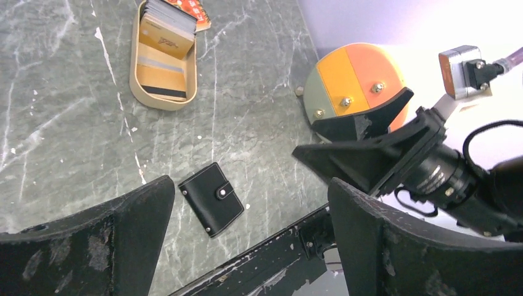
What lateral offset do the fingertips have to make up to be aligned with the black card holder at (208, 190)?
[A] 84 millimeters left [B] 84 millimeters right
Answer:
[A]
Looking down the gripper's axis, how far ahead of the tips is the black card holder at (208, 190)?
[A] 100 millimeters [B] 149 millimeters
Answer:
[B]
